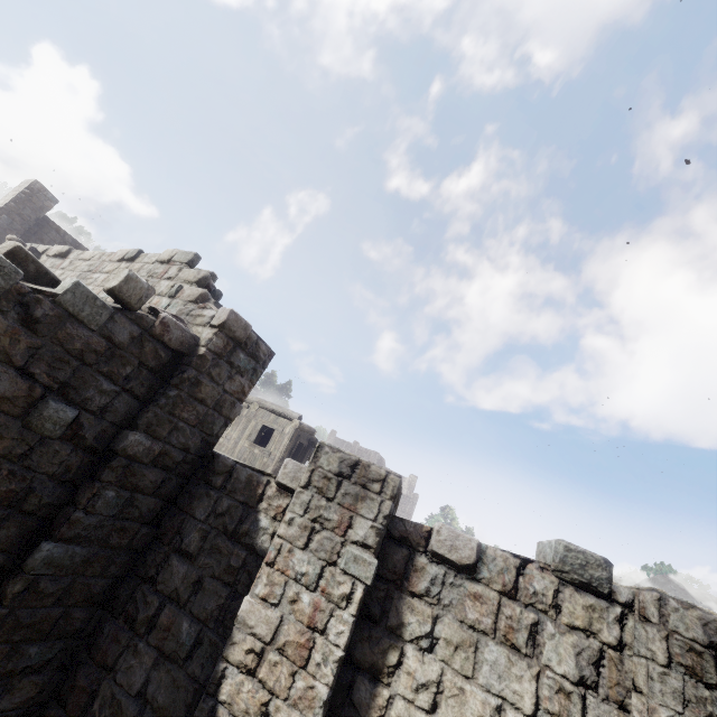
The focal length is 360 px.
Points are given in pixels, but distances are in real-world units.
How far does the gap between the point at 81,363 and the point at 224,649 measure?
3.76 meters

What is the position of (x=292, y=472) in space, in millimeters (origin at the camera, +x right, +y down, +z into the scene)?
(-980, 1700, 5359)

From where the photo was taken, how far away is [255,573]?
4.80 metres

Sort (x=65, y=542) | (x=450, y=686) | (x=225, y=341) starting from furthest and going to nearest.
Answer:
(x=225, y=341) > (x=65, y=542) > (x=450, y=686)

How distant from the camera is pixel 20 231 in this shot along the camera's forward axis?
18094mm

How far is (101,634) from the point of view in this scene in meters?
4.65

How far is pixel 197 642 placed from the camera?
4.48 m

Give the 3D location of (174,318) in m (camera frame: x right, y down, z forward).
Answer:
(-2.70, -0.58, 5.25)

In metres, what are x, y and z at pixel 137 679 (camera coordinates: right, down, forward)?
(-2.70, 3.91, 4.37)

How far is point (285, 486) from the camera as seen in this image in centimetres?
528

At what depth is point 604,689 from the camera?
387 cm

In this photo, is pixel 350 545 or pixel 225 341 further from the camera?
pixel 225 341

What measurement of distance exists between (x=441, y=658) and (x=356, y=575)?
132 centimetres

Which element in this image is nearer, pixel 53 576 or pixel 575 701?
pixel 575 701

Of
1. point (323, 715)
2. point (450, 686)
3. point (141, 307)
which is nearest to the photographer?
point (323, 715)

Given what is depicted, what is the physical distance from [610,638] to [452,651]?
1.79m

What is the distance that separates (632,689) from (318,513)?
3.87 metres

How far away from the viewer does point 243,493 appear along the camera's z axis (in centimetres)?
536

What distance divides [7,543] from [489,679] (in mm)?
5617

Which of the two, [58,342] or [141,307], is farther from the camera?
[141,307]

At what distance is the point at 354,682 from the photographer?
412cm

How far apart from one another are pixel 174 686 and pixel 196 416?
129 inches

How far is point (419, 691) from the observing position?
402cm
